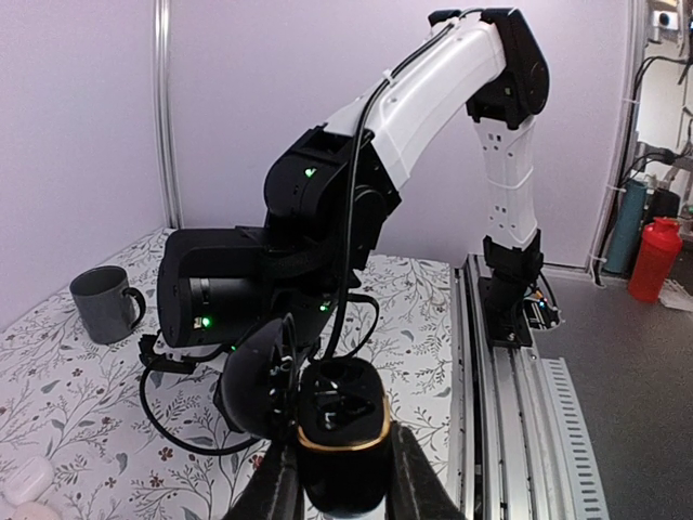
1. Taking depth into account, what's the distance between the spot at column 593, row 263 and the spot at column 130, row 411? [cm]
Approximately 88 centimeters.
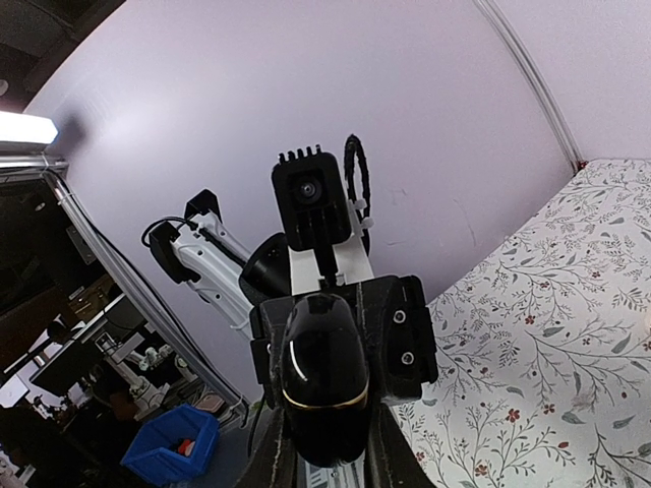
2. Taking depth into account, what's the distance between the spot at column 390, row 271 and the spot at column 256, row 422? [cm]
Approximately 44 centimeters.
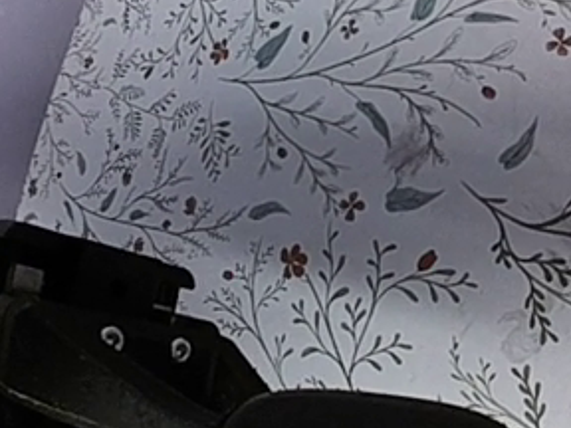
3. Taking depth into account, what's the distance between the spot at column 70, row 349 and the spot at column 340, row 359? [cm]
Approximately 21 centimeters.
